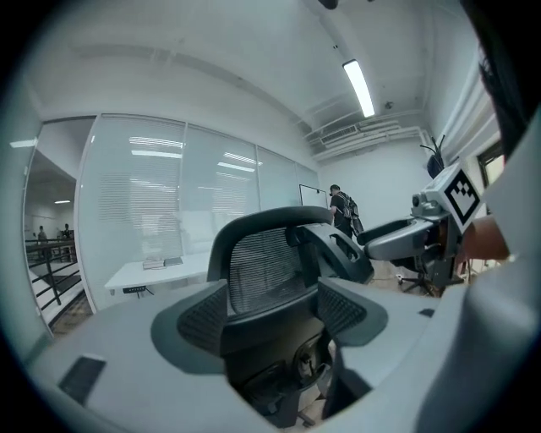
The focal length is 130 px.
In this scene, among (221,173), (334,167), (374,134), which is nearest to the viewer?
(221,173)

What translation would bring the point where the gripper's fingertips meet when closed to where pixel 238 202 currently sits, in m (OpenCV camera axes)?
(-0.430, -0.236, 1.534)

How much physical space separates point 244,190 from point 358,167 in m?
2.920

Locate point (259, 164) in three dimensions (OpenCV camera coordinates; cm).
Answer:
(-18.5, -82.1, 192.4)

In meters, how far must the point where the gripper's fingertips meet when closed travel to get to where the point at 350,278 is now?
0.085

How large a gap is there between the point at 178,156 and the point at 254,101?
6.096 ft

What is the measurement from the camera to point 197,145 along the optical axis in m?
1.287

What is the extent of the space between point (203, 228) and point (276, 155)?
1.793m

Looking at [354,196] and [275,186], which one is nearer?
[275,186]

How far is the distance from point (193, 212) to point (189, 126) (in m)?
1.072

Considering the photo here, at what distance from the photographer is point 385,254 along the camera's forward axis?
0.122 metres

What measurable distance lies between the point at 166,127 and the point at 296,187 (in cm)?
233.7

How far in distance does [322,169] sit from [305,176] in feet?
3.040

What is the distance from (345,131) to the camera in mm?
2325

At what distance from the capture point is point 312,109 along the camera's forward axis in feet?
7.195

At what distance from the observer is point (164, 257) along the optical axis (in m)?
1.003

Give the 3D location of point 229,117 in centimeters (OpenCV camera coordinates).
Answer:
(-62.1, -148.3, 158.9)

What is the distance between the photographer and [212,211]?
1.396 metres

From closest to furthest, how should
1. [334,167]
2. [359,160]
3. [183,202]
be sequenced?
[183,202]
[359,160]
[334,167]

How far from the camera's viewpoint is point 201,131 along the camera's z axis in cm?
131.8

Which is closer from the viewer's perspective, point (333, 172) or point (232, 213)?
point (232, 213)

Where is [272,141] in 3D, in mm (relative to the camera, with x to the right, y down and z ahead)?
(33, -1402, 2187)

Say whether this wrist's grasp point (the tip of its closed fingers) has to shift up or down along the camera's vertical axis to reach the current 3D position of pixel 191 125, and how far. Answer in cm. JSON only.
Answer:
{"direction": "up", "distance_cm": 117.4}

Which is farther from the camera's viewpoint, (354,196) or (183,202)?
(354,196)

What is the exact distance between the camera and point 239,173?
1677mm

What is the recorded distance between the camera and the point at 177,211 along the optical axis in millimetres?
1130

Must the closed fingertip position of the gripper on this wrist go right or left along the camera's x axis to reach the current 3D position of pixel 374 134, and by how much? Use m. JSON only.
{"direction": "right", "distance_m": 2.176}
